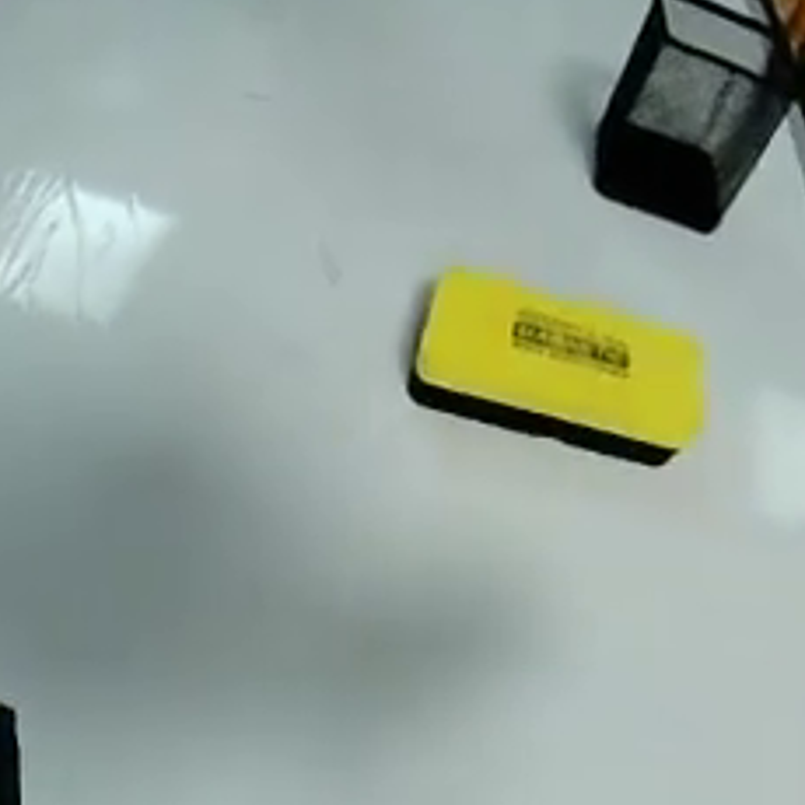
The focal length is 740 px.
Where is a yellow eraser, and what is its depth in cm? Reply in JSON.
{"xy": [523, 358], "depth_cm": 26.6}
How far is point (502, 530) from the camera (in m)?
0.254
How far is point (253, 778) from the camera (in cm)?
19.3
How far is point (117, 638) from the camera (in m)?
0.207
